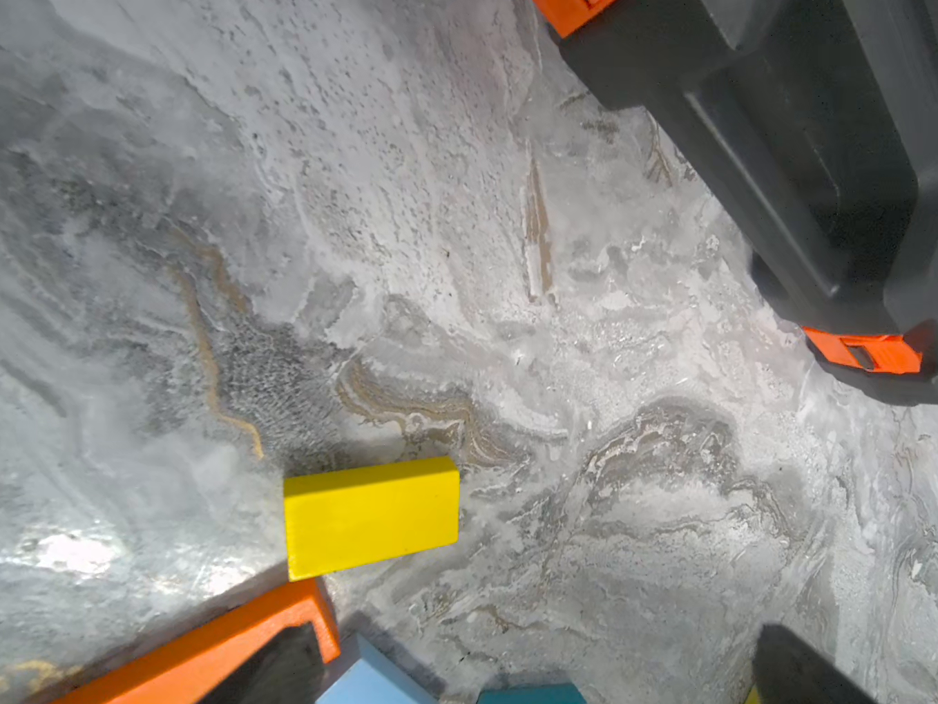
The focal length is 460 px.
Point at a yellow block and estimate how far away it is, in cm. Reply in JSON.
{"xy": [374, 513], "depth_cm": 16.5}
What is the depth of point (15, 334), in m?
0.123
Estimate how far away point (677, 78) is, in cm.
14.5
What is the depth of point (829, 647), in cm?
40.4
